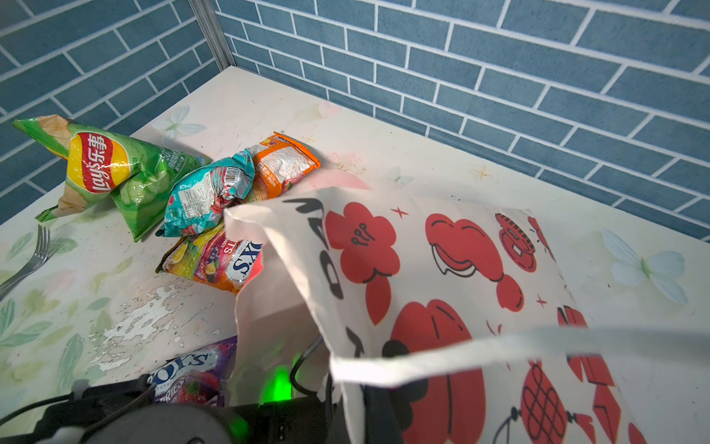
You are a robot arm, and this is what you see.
Depth estimate for the spot at 647,212, please. -> 0.404 m
Estimate depth: the spot at 259,199. -> 0.377 m
Identify the one closer to the camera: the spot at 449,46 or the spot at 80,84. -> the spot at 449,46
Are the camera and the spot at 588,172 separated by more than 0.3 m? True or false? -> true
distance camera the spot at 222,312 -> 0.330 m
